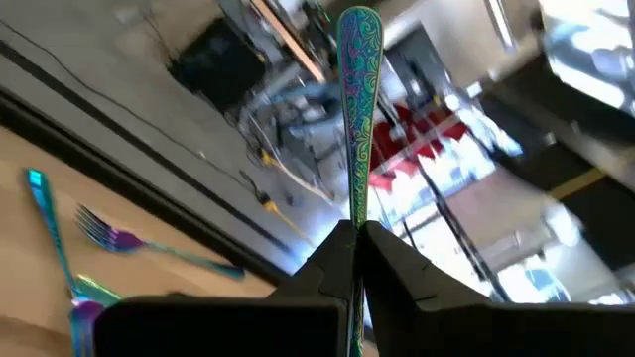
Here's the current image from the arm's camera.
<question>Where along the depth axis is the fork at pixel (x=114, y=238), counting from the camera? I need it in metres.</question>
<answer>Its depth is about 0.294 metres.</answer>
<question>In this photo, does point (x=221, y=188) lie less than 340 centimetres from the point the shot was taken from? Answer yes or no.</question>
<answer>yes</answer>
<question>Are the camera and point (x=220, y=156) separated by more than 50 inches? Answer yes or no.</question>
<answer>yes</answer>
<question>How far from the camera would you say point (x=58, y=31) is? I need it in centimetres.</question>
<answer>It's 147.2 centimetres away.</answer>
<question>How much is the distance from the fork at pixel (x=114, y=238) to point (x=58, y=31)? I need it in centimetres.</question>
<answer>About 173.4 centimetres, straight-line.</answer>
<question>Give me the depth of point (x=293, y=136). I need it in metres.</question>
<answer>About 3.131 metres from the camera.</answer>
